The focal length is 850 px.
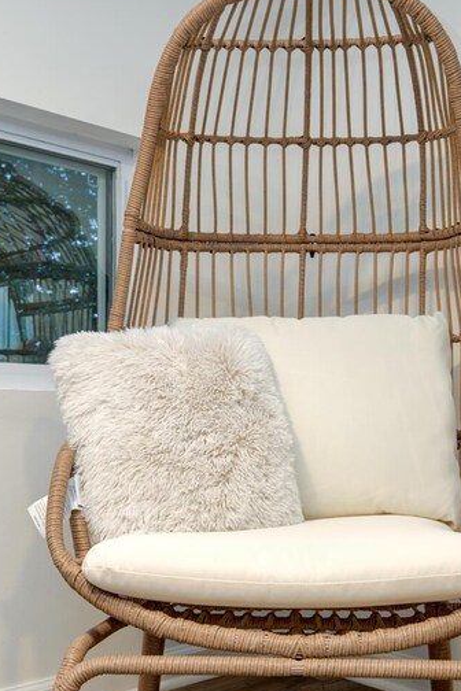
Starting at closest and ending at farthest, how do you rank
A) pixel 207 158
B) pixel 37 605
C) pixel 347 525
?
pixel 347 525 < pixel 37 605 < pixel 207 158

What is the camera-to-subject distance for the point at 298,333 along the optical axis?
1.68m

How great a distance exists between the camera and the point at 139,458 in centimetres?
134

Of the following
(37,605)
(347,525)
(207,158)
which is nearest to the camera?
(347,525)

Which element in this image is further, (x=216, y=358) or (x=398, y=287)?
(x=398, y=287)

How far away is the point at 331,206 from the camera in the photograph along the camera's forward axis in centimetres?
224

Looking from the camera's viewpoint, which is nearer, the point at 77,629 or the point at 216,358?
the point at 216,358

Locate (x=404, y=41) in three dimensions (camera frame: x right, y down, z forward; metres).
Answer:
(0.36, -0.62, 1.80)

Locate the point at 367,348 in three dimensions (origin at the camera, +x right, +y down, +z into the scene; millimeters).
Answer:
(265, 8, 1647)

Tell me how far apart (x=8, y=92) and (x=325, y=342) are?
2.76ft

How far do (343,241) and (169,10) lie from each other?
753mm

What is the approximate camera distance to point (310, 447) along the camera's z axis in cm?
157

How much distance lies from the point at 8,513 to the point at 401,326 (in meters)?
0.88

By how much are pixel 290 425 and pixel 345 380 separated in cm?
16

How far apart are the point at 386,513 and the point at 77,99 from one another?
112 cm

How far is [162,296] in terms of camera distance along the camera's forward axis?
6.62 ft

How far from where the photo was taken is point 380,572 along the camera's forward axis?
1.09 meters

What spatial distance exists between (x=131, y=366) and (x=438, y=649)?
0.83 metres

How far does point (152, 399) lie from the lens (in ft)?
4.57

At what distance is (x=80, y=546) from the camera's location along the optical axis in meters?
1.30

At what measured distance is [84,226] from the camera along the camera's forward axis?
6.81 feet

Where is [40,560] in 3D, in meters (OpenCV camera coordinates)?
(-0.40, 0.46, 1.78)

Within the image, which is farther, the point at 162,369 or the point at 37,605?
the point at 37,605
